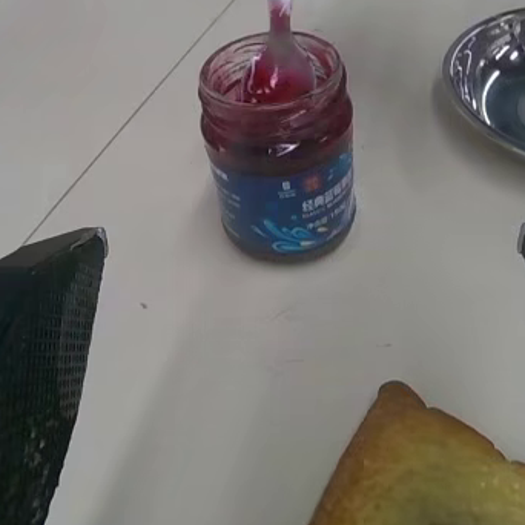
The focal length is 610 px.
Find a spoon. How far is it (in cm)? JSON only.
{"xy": [281, 77], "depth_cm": 22.3}
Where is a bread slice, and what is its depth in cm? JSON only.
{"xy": [421, 487], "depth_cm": 16.7}
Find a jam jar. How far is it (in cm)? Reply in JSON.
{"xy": [281, 157], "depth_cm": 21.9}
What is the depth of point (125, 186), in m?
0.321
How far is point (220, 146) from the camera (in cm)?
22.2
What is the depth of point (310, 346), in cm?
23.5
